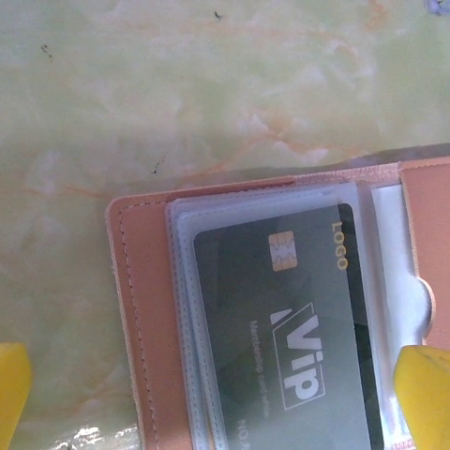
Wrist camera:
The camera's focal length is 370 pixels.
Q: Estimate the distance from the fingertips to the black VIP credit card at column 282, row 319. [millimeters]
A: It's 25 mm.
